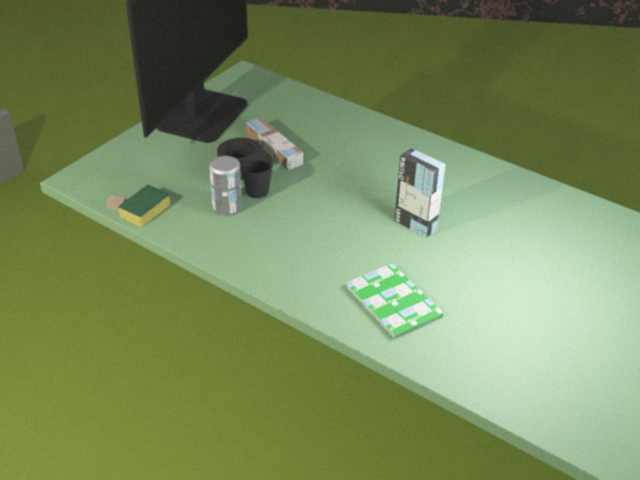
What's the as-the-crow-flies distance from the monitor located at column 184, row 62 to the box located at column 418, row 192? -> 2.2 ft.
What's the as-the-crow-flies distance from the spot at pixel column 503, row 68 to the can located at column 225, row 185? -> 7.7 ft.
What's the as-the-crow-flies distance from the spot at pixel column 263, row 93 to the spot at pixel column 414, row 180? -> 2.2 ft.
